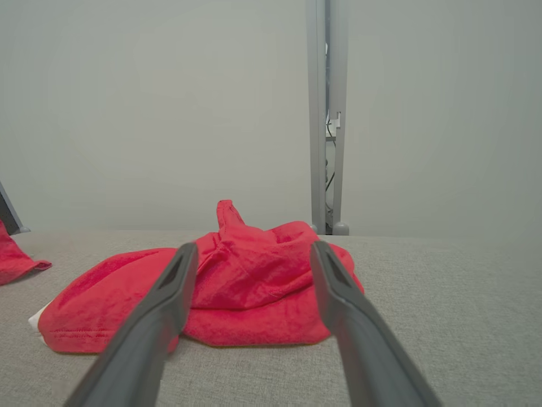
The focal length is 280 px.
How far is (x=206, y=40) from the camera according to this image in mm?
574

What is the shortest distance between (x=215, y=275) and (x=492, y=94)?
61.6 centimetres

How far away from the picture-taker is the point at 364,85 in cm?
57.9

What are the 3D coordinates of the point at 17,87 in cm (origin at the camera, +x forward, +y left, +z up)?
(65.3, 65.3, 29.9)

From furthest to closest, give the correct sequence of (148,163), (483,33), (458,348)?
(148,163)
(483,33)
(458,348)

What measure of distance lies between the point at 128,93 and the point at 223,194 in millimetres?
332

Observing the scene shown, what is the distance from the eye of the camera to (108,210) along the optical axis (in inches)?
30.68

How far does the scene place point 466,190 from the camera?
62.6 centimetres

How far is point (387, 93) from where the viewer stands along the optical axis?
1.896ft

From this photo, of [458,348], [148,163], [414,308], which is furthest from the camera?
[148,163]

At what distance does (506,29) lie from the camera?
0.499 meters

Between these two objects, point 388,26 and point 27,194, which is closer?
point 388,26

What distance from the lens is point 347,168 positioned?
2.153ft

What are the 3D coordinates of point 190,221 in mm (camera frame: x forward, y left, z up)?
(760, 224, -50)

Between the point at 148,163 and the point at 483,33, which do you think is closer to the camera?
the point at 483,33

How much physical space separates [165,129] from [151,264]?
484mm

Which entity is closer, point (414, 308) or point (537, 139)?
point (414, 308)

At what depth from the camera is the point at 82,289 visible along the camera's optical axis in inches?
9.98

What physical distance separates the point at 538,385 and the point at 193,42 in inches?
27.36

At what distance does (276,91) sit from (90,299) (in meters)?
0.519

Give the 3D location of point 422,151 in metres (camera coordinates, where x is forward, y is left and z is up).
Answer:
(0.611, -0.316, 0.109)

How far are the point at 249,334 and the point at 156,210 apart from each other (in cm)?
62.3

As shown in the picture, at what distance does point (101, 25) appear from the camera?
0.578 meters
